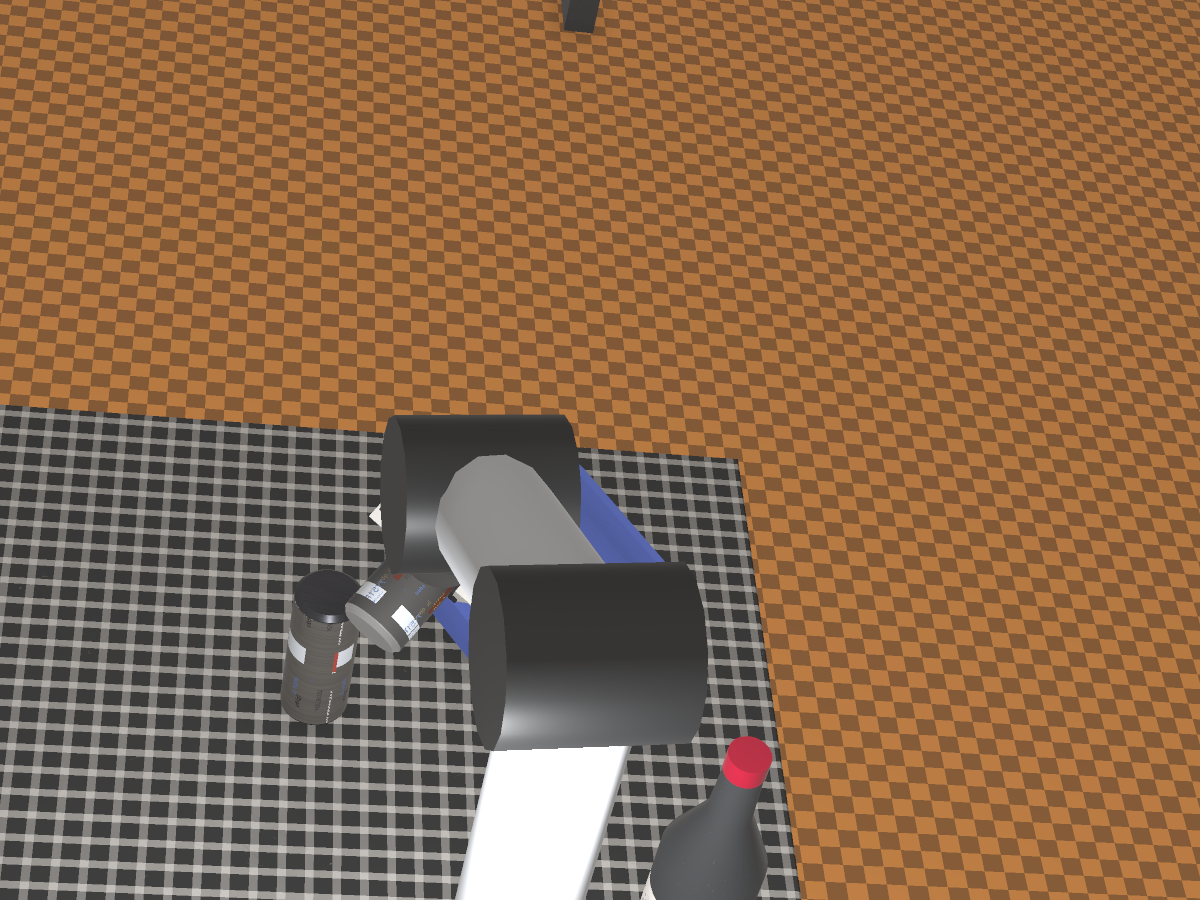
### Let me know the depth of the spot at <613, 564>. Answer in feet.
4.6

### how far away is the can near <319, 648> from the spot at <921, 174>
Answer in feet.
7.9

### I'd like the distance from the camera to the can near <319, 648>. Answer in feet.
6.2

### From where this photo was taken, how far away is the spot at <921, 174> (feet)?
13.5

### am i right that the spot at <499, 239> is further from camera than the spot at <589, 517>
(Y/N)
Y.

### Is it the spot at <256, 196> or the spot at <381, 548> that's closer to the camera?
spot at <381, 548>

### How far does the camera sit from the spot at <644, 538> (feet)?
6.9

